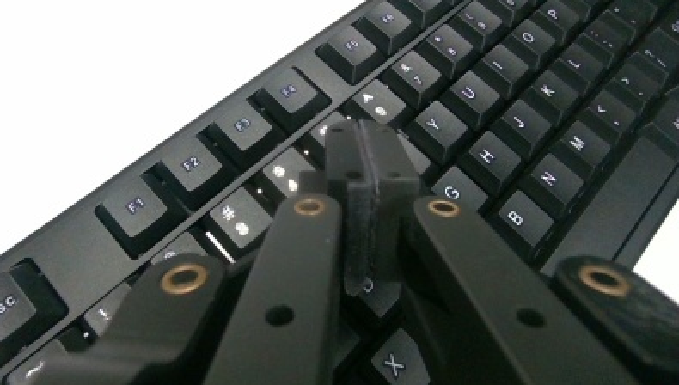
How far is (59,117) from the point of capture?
12.6 cm

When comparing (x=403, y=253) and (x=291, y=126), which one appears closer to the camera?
(x=403, y=253)

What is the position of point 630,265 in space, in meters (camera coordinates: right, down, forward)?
(0.090, 0.023, 0.117)

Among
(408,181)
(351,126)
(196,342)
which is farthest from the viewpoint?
(351,126)

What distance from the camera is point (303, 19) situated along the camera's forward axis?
15.6 centimetres

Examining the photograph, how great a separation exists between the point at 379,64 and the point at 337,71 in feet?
0.05

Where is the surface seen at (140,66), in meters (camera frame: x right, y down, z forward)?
(-0.075, -0.048, 0.138)

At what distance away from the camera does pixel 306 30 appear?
15.4cm

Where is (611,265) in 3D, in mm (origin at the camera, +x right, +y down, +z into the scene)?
(45, 12, 63)

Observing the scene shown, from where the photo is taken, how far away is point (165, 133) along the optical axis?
129 millimetres

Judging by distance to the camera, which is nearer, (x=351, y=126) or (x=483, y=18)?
(x=351, y=126)

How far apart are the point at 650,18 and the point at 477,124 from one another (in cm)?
9.9

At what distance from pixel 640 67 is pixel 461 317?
142 mm

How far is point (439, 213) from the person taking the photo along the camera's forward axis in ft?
0.24

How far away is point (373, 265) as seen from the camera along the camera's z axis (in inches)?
3.36

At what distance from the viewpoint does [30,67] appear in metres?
0.13

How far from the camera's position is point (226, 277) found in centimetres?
6.2

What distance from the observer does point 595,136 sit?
0.13 meters

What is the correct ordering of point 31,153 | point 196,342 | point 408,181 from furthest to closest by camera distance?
point 31,153
point 408,181
point 196,342

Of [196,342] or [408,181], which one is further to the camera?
[408,181]

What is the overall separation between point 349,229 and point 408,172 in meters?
0.02

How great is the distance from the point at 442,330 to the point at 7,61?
0.17 meters

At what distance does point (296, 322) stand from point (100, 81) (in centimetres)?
13.1
